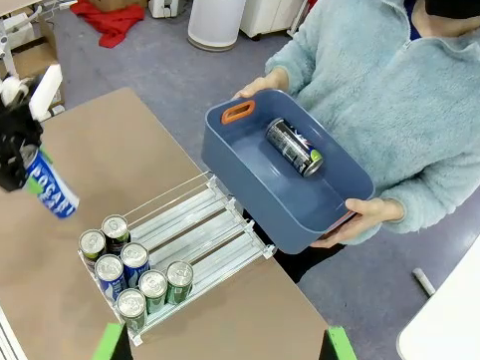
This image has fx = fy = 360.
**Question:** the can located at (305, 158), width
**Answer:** roughly 5.4 centimetres

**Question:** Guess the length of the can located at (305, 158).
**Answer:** roughly 13.1 centimetres

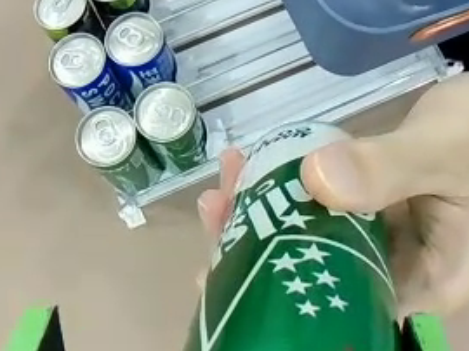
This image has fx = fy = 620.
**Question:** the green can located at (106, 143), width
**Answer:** roughly 4.4 centimetres

